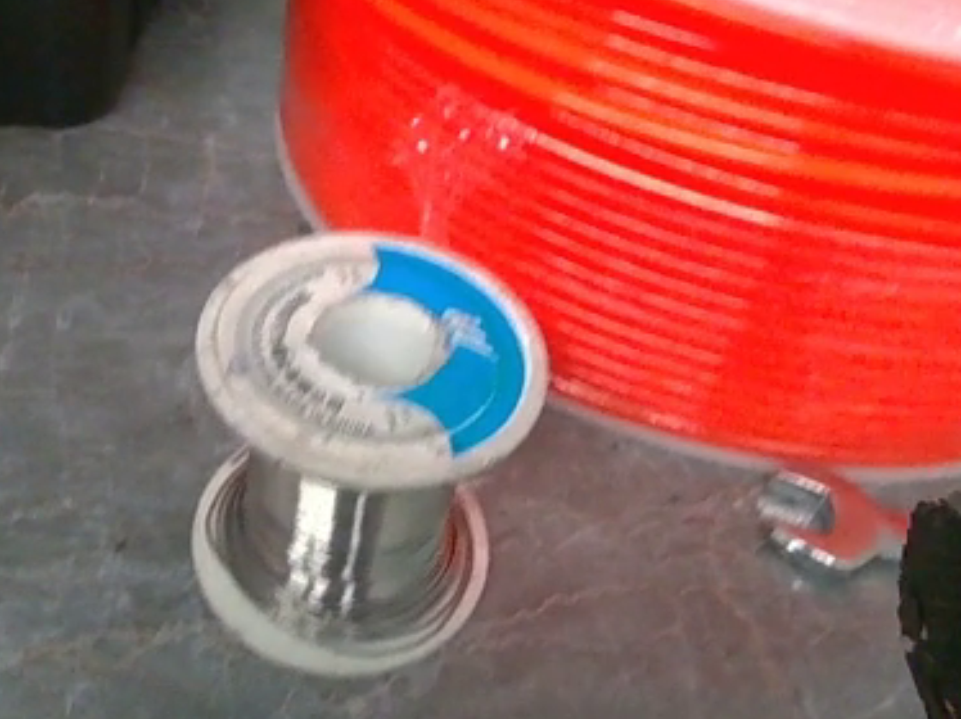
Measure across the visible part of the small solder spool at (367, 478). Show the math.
Real size ≈ 8.6 cm
Endpoints: (363, 677), (374, 236)
Size in pixels = sqrt((374 - 363)^2 + (677 - 236)^2) = 441 px
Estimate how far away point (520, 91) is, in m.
0.220
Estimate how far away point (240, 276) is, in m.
0.189
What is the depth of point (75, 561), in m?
0.206
